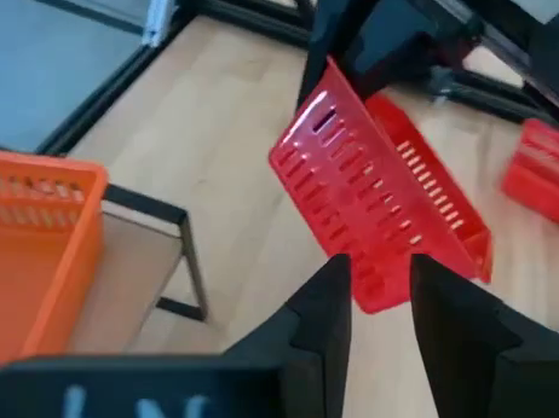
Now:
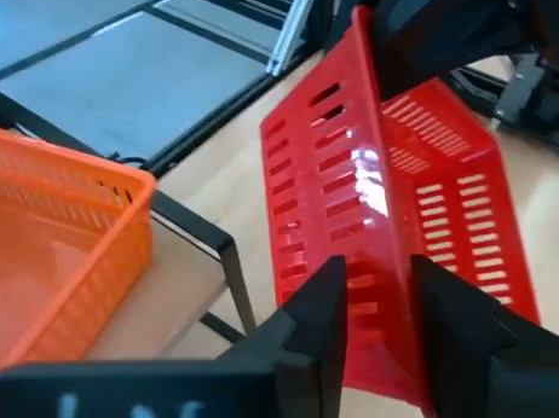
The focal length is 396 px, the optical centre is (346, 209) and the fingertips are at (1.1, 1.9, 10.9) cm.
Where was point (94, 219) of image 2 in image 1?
[44, 218]
